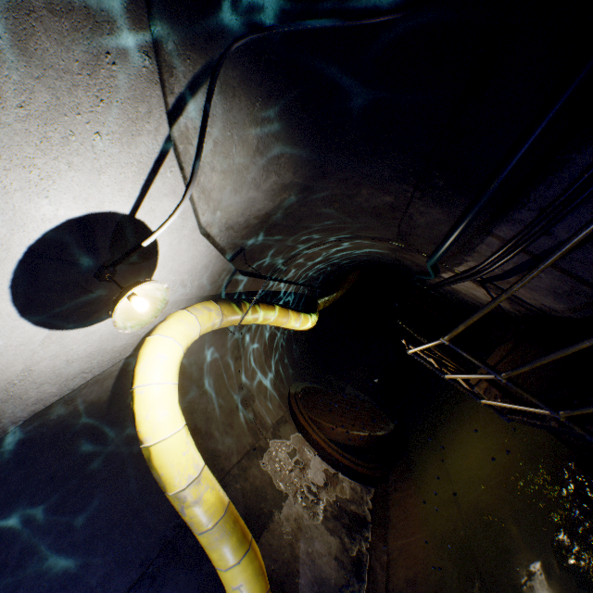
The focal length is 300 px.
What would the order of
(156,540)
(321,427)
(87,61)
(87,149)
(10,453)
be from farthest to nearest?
(321,427) → (156,540) → (10,453) → (87,149) → (87,61)

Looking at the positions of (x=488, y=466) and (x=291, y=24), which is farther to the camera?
(x=488, y=466)

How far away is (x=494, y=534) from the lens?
3.85m

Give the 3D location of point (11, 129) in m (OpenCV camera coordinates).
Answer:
(-1.44, -0.84, 1.49)

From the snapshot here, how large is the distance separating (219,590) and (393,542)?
301 cm

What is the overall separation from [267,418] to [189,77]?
19.0 ft

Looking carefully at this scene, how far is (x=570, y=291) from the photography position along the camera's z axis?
310 centimetres

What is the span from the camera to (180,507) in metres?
2.79

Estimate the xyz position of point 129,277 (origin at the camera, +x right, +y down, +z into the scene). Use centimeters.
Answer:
(-152, -17, 269)

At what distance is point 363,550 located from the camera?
4.84m

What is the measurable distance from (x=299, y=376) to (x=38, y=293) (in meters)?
7.43

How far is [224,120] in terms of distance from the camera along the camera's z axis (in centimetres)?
247

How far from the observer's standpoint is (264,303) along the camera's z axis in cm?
515

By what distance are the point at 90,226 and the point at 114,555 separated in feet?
12.1

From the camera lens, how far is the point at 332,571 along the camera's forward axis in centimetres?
418

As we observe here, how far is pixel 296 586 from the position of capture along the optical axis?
12.6ft

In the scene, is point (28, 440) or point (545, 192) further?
point (28, 440)

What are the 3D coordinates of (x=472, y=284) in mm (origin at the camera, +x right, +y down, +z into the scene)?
(2984, -197, 5039)

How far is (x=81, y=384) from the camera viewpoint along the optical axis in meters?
3.01

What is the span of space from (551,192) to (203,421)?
504cm

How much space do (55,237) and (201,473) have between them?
241cm

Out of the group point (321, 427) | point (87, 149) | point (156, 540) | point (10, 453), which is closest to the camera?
point (87, 149)

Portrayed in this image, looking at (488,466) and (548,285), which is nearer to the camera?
(548,285)
